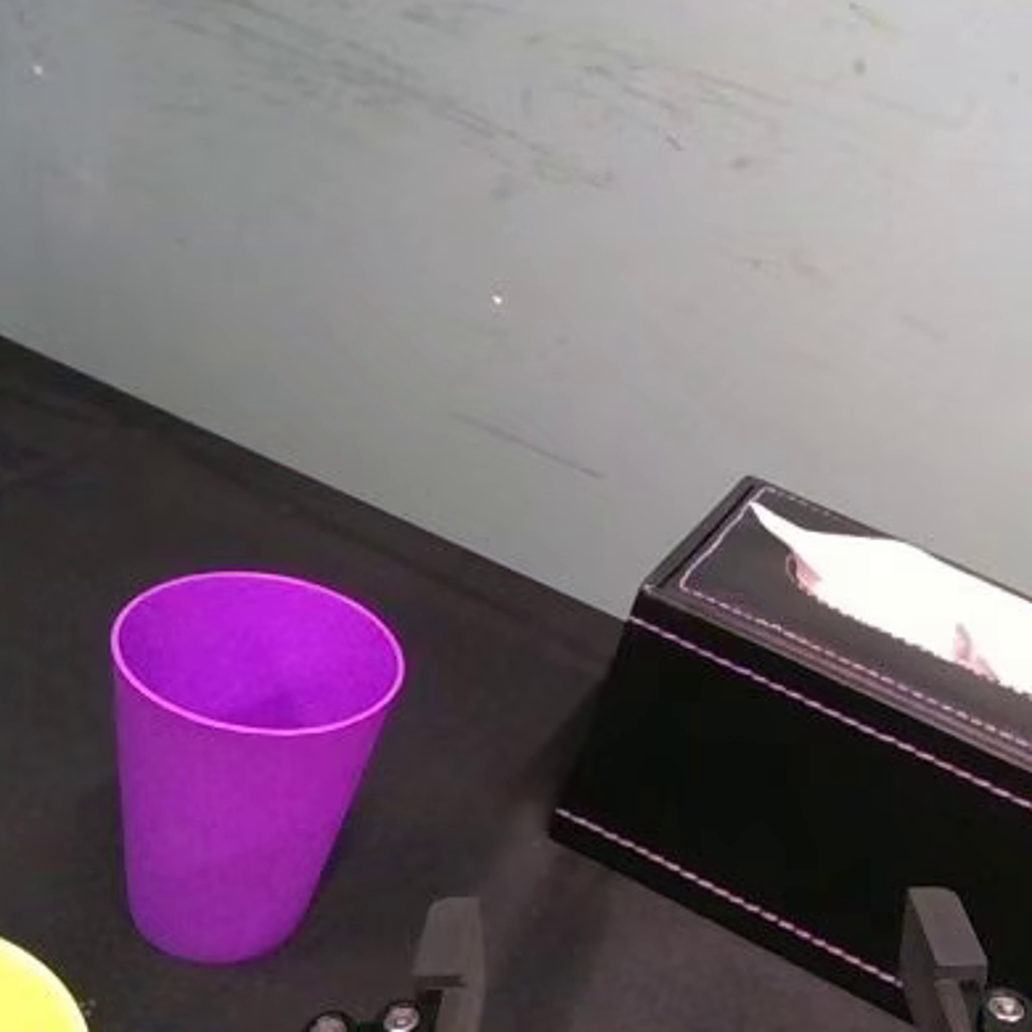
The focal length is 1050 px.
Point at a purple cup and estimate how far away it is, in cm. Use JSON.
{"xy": [252, 763], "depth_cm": 21.4}
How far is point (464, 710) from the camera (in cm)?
37.5
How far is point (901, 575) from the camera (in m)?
0.33
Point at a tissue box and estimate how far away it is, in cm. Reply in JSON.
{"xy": [961, 816], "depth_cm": 27.9}
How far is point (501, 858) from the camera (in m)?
0.32
